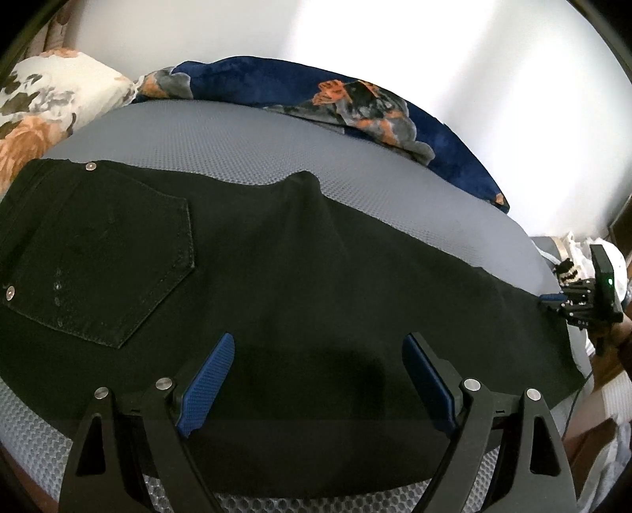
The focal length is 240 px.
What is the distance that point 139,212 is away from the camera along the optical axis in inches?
4.86

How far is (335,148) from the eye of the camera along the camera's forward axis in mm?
356

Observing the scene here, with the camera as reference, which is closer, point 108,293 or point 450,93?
point 108,293

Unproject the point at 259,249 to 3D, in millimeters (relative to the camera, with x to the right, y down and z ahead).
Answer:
(-36, -11, 149)

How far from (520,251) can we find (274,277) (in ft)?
1.85

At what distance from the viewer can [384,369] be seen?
0.404 ft

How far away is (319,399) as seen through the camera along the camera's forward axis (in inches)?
4.09

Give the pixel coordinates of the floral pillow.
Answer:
[51,103]

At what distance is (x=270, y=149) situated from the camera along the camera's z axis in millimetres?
286

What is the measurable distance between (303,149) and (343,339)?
0.28 m

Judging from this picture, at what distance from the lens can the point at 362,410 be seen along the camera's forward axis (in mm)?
104

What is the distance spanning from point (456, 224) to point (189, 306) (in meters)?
0.37

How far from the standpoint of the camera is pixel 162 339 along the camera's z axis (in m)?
0.10

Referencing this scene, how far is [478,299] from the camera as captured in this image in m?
0.21

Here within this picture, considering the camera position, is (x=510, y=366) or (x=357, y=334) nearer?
(x=357, y=334)

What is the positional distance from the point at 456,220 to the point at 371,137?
246 millimetres

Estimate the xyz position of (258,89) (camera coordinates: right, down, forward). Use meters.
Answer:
(-0.111, -0.342, 0.367)

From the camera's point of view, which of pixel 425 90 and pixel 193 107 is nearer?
pixel 193 107
